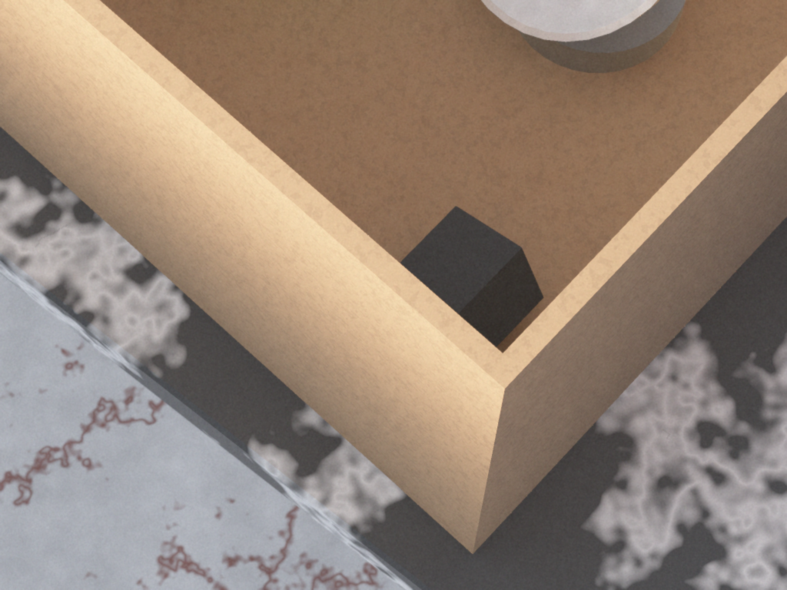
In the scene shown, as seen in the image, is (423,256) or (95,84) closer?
(95,84)

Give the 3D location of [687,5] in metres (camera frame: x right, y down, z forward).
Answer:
(0.117, -0.115, 0.877)

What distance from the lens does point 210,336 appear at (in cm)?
83.6

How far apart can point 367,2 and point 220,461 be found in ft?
2.290

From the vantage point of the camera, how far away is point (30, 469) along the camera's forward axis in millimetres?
1523

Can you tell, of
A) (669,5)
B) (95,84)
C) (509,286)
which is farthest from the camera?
(669,5)

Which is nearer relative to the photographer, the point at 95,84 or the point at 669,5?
the point at 95,84

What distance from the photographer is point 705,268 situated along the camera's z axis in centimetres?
76.6

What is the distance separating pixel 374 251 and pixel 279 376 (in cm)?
22.1

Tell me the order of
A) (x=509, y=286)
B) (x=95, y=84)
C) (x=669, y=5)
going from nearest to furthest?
(x=95, y=84)
(x=509, y=286)
(x=669, y=5)

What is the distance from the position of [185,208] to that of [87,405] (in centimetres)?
83.1

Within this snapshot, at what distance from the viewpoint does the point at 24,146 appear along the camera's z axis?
0.856 m

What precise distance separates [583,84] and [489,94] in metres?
0.037

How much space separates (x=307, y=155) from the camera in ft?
2.808

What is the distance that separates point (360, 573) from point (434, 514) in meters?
0.706

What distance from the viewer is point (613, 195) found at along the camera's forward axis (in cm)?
85.1

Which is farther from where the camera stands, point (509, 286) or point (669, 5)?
point (669, 5)

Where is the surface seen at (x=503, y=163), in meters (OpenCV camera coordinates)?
(0.043, -0.051, 0.855)

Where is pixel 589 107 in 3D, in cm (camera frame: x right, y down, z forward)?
(7.7, -7.4, 86.3)

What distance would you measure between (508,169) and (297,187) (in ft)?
0.809

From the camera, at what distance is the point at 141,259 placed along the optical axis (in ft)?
2.774

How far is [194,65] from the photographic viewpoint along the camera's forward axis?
868 mm

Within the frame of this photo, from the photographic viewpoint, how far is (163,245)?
80.1cm
